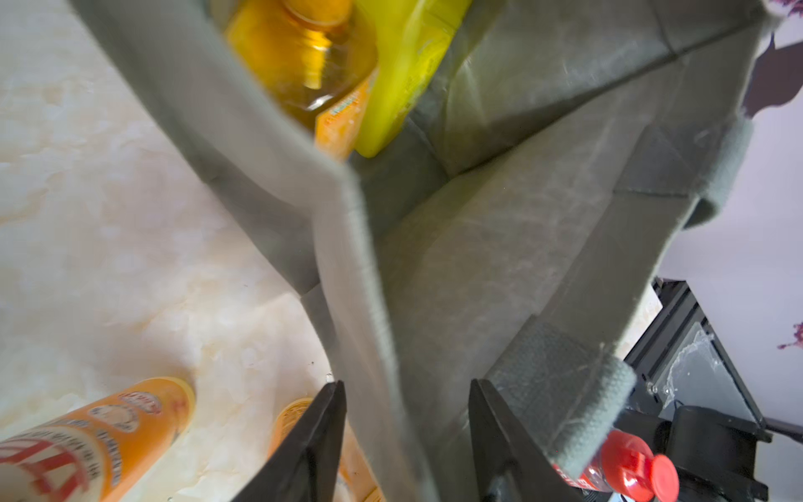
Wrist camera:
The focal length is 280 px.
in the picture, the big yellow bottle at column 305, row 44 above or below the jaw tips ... above
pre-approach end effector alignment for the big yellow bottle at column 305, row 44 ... 5.3cm to the left, 10.8cm up
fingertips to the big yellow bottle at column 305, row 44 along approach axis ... 11.5cm
